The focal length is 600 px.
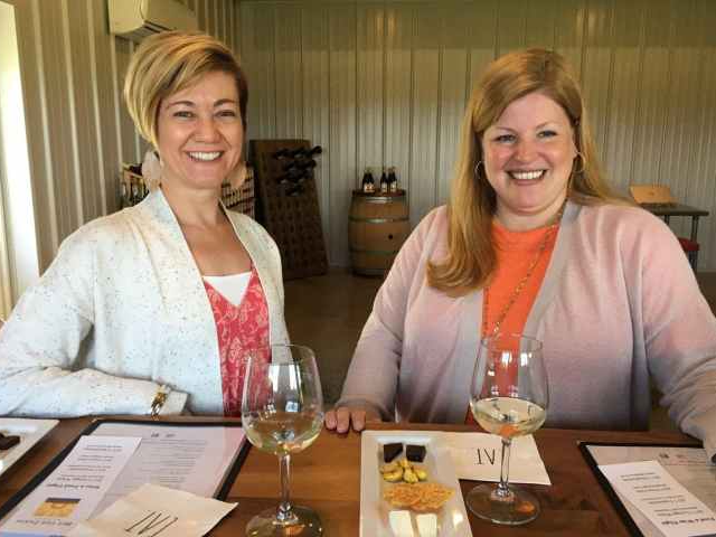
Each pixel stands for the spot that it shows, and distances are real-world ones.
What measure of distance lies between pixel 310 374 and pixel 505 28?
21.8 feet

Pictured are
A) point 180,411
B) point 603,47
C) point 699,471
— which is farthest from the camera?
point 603,47

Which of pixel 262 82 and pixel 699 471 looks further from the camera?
pixel 262 82

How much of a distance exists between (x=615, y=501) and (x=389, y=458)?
36 cm

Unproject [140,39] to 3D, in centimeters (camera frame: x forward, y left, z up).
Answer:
(404, 146, 153)

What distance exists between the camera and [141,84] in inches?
56.8

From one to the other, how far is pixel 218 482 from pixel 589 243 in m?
1.07

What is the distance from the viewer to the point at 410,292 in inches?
66.9

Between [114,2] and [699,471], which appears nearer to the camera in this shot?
[699,471]

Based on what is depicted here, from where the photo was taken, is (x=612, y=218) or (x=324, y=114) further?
(x=324, y=114)

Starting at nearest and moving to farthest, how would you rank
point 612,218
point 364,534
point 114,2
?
point 364,534
point 612,218
point 114,2

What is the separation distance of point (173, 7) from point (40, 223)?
2.00m

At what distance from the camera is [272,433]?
83 cm

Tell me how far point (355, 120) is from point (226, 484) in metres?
6.31

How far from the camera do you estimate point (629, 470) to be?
102 cm

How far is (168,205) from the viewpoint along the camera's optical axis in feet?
5.03

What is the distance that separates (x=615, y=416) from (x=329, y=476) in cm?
85

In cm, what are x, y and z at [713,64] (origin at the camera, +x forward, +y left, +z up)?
(659, -387, 223)

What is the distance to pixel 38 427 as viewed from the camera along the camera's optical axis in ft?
3.73

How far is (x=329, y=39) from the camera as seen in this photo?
6773 millimetres

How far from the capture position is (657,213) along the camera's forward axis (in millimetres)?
5443

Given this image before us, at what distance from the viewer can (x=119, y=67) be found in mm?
3851

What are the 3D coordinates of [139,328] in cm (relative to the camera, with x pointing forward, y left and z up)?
(137, 50, -14)
